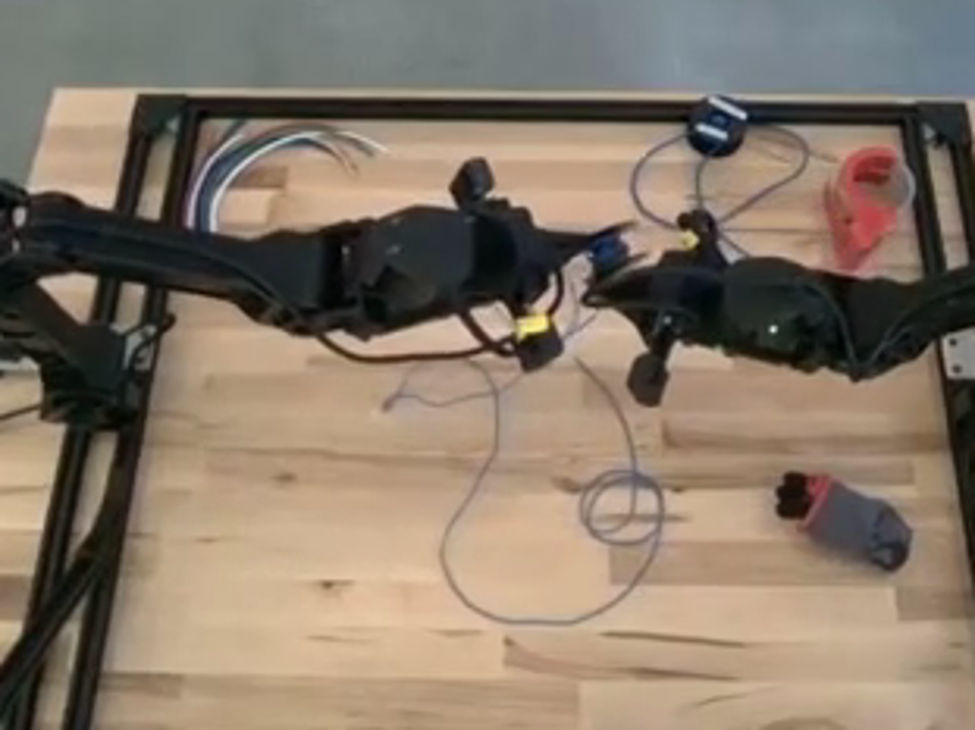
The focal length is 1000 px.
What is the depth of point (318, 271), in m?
0.759
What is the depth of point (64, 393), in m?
0.905
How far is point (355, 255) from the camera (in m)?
0.762
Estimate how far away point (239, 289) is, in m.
0.739
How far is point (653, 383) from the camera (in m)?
0.864
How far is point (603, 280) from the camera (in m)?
0.943
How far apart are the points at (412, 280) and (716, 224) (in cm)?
32.8
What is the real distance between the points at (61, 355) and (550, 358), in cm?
42.3
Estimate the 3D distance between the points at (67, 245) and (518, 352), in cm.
34.8
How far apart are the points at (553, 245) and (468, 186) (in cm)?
9.1
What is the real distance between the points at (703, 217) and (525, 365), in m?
0.224
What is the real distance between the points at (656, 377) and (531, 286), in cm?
13.9
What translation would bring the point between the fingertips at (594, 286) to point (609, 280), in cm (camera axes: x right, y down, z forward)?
1.4, -0.6, -1.2
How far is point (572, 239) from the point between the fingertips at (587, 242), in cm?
2.1
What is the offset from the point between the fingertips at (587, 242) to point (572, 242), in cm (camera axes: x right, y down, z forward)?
-1.4, 0.0, -1.6
